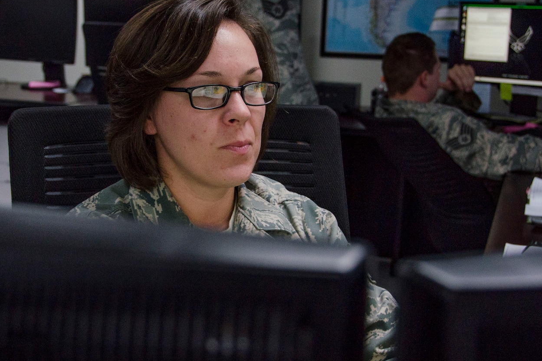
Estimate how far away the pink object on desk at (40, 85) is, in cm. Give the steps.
Endpoints: (23, 86), (61, 85)
True size ≈ 20.6 cm
Size in the image = √((61 − 23)² + (86 − 85)²) = 38 px
Focal length ≈ 700 px
Distance from the camera = focal length × true size / size in the image = 700 × 20.6 / 38 = 379.5 cm
